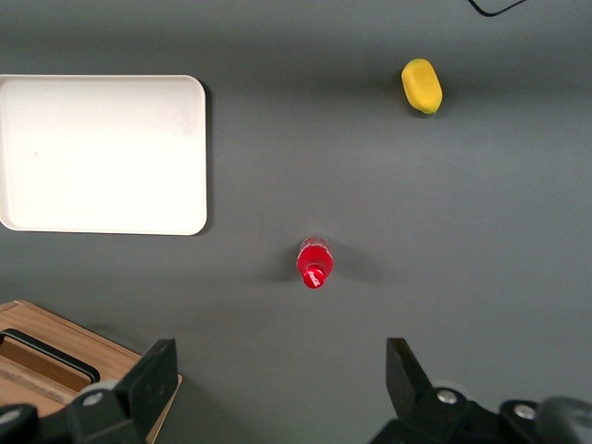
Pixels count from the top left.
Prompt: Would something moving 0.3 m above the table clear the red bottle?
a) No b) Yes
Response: b) Yes

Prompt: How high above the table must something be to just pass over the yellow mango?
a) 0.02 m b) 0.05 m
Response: b) 0.05 m

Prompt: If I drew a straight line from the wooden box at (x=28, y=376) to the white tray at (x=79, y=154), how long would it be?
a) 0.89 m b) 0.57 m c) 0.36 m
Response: c) 0.36 m

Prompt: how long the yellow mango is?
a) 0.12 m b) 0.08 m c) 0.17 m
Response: b) 0.08 m

